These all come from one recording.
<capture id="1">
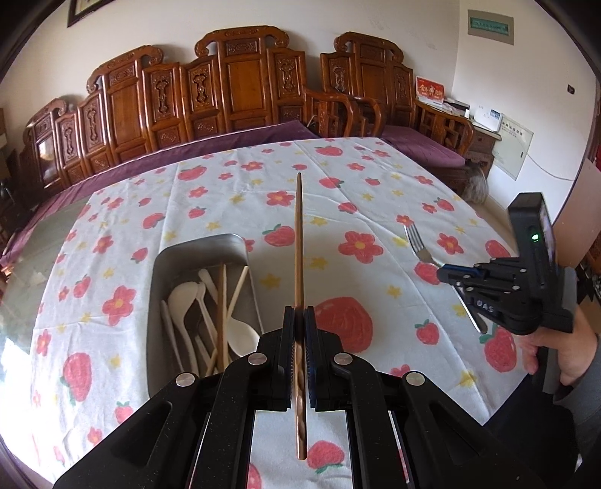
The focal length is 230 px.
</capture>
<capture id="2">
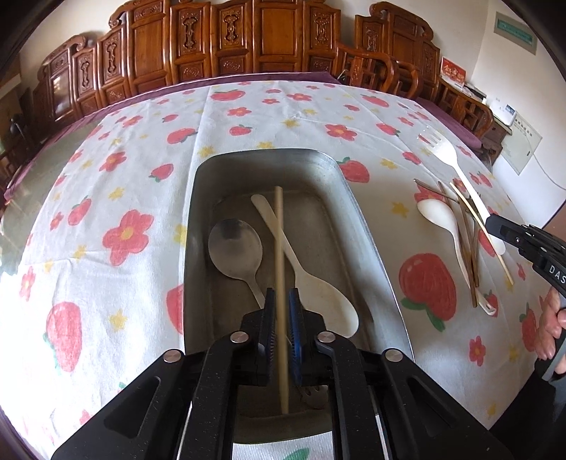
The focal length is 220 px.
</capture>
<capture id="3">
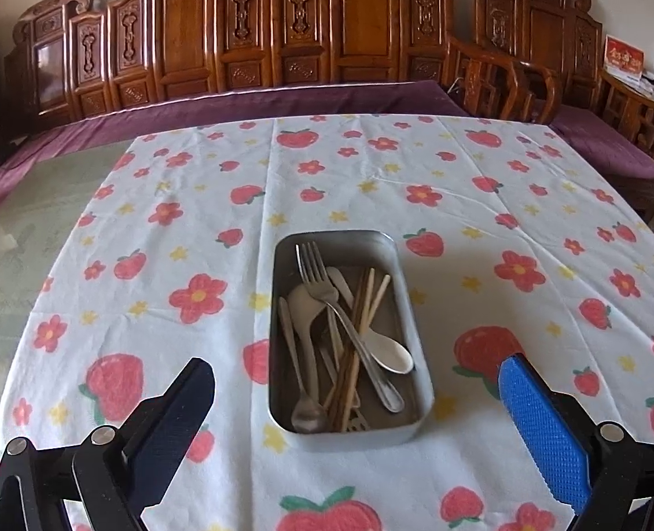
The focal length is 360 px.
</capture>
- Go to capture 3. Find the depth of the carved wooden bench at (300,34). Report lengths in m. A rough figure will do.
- 1.13 m
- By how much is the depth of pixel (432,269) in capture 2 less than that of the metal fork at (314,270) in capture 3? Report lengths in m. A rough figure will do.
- 0.17 m
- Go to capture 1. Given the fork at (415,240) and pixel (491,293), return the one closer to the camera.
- pixel (491,293)
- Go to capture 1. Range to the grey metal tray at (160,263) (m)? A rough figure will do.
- 0.26 m
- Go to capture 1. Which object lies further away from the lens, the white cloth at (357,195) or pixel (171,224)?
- the white cloth at (357,195)
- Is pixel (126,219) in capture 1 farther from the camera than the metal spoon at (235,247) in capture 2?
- yes
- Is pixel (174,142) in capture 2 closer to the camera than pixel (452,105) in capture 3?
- yes
